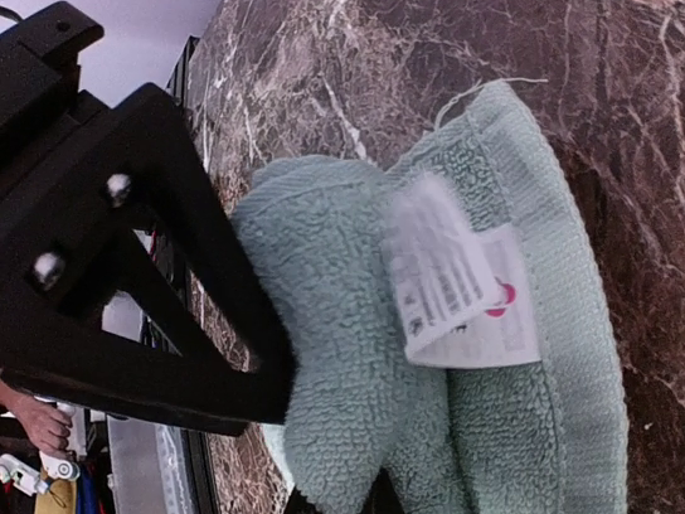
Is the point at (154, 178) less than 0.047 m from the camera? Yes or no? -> No.
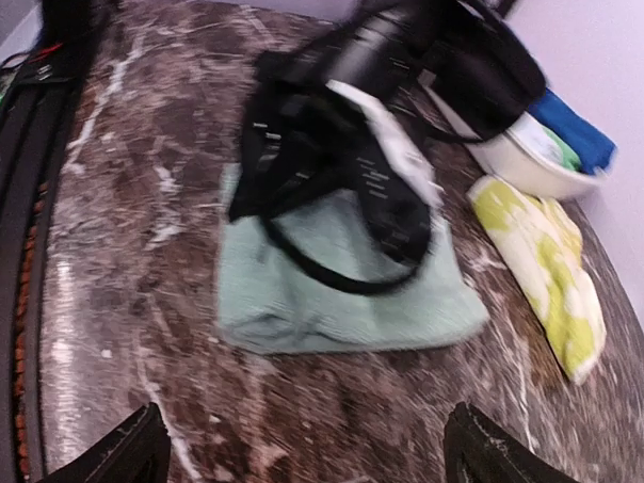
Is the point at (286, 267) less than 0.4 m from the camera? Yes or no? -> Yes.
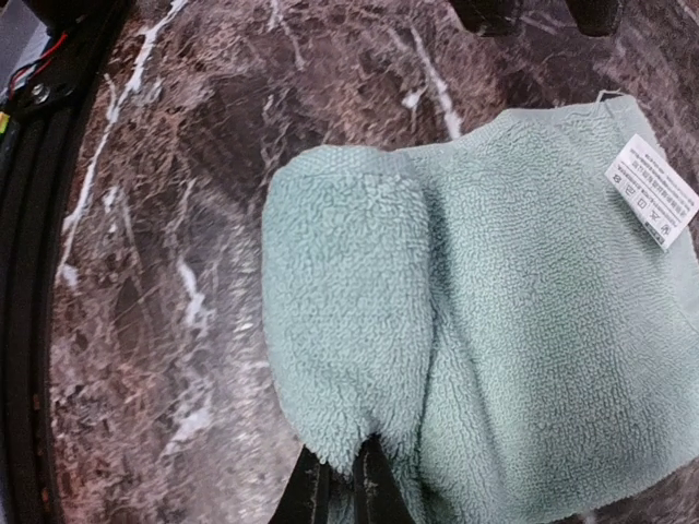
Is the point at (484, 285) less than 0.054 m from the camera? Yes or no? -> No.
